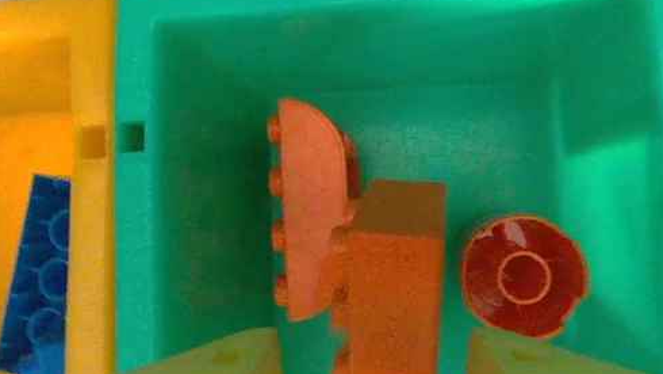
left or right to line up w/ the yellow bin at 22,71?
I'm going with left.
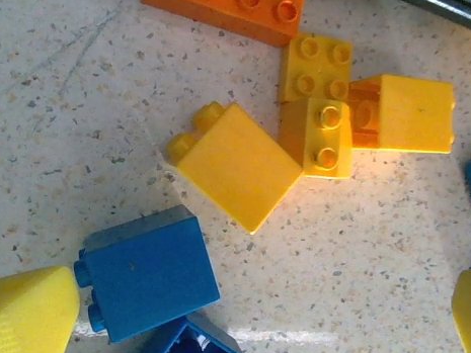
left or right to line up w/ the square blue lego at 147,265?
I'm going with left.
